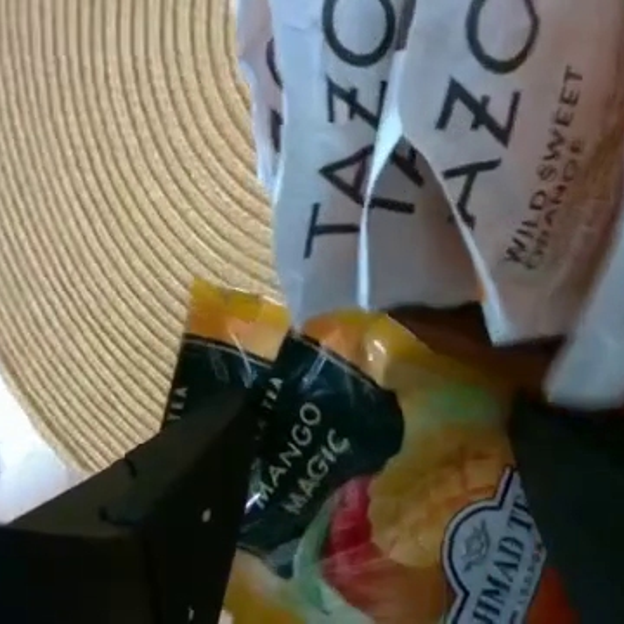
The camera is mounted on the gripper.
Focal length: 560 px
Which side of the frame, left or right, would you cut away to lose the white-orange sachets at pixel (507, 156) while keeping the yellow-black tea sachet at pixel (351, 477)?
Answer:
Right.
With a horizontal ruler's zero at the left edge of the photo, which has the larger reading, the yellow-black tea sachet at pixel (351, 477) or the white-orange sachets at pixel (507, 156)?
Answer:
The white-orange sachets.
